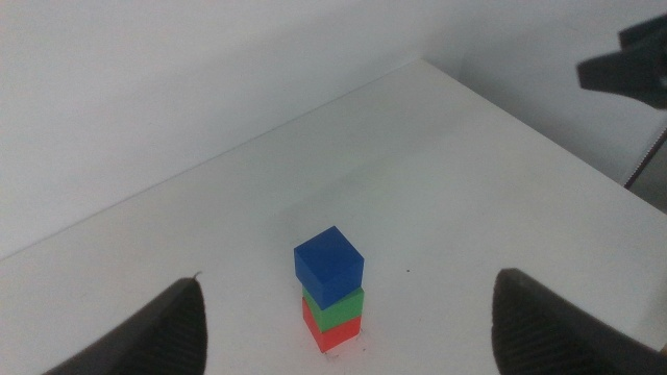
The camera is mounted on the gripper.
Q: gap between jaw tips and the blue cube at 327,258? Give it in cm.
A: Approx. 33.4 cm.
Q: Horizontal and vertical move so the jaws point at the green cube at 329,317? Give it in cm.
A: Left by 0.8 cm, down by 23.6 cm.
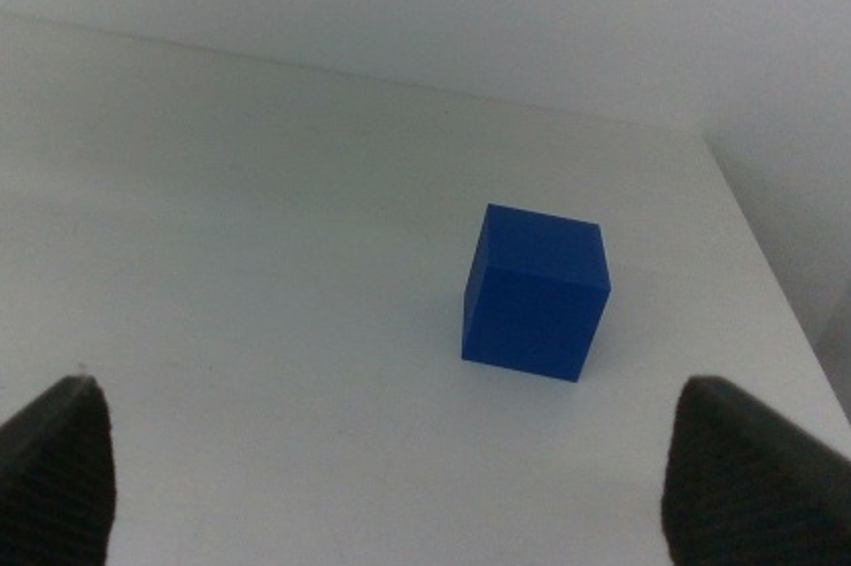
Q: gap between jaw tips and the blue cube? Give it in cm.
A: Approx. 25.1 cm.
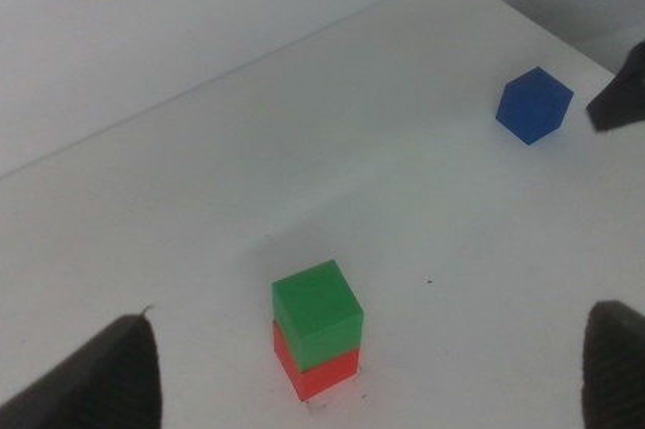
Q: gap between jaw tips and the green cube? Give it in cm.
A: Approx. 37.5 cm.
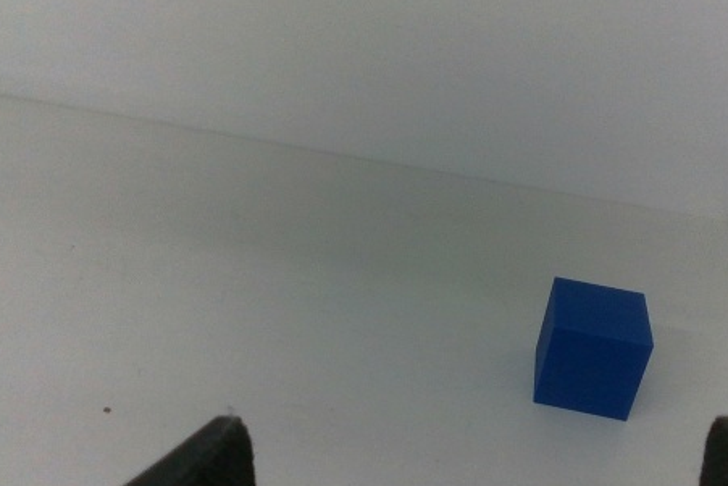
Q: gap between jaw tips and the blue cube? Give it in cm.
A: Approx. 25.0 cm.
